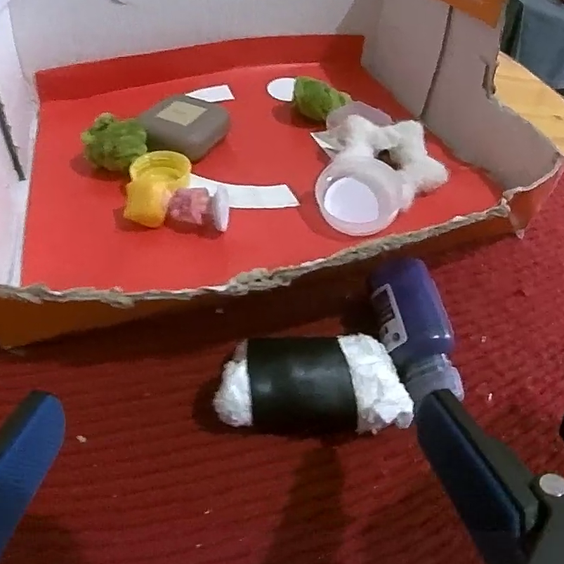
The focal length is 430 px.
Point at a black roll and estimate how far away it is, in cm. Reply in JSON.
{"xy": [303, 390], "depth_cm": 13.2}
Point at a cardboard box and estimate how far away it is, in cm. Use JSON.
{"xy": [76, 38], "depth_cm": 24.6}
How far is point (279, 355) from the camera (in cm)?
14.0
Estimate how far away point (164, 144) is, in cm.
21.9
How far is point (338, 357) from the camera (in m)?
0.139
